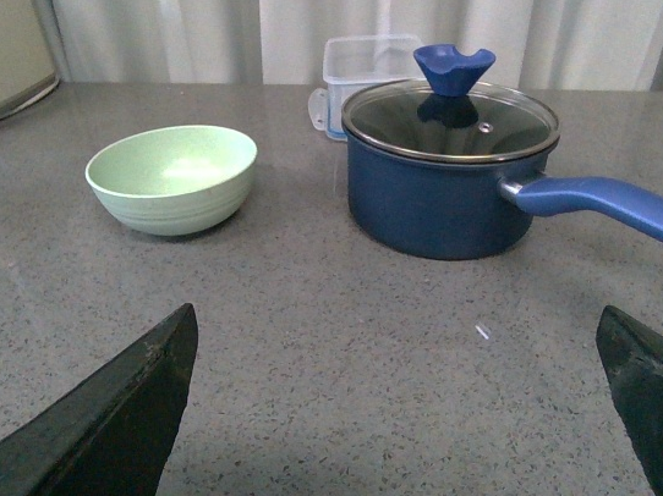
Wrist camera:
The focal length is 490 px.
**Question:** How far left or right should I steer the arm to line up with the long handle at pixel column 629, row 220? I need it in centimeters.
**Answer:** Right by 14.1 cm.

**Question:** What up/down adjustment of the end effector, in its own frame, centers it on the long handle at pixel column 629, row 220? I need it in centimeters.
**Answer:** Down by 6.4 cm.

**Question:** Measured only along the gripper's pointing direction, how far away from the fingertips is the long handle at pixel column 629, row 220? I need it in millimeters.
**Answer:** 144 mm.

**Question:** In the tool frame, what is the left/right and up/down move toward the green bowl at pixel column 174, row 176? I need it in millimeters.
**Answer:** Left by 169 mm, then down by 130 mm.

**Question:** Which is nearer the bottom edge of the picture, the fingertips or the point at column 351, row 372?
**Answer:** The point at column 351, row 372.

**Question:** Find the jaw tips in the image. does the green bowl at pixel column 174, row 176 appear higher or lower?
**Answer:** Higher.

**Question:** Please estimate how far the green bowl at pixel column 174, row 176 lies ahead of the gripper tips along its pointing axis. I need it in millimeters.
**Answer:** 327 mm.

